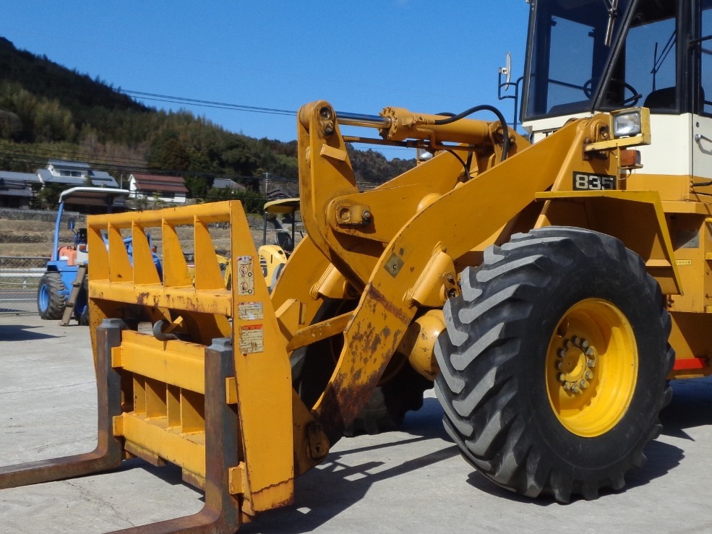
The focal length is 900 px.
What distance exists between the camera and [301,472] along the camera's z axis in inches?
174

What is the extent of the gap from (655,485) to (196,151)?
219 ft

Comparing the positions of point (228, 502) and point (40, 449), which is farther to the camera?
point (40, 449)

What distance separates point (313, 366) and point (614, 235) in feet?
7.36

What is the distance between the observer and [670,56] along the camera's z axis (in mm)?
6416

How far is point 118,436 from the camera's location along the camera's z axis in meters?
5.28

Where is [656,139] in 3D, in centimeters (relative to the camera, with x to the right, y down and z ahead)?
(217, -92, 640)

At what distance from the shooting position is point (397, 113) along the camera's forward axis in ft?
17.0

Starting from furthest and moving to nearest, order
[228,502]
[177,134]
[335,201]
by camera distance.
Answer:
[177,134]
[335,201]
[228,502]

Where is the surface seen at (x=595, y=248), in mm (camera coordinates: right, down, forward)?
(1317, -99, 4893)

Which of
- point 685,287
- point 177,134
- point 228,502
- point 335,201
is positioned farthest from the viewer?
point 177,134

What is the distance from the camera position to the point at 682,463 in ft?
19.0

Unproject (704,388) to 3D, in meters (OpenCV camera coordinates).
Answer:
(3.68, 1.28, 9.43)

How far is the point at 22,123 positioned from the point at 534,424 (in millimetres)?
79835

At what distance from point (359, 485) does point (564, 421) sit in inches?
47.5

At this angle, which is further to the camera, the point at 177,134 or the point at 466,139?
the point at 177,134

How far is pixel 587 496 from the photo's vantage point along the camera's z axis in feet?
15.8

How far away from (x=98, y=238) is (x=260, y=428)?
220 centimetres

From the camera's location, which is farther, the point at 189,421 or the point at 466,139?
the point at 466,139

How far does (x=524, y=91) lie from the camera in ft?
23.7

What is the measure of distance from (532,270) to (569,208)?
4.49 ft

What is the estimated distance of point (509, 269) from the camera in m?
4.55

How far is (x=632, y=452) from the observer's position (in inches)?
196
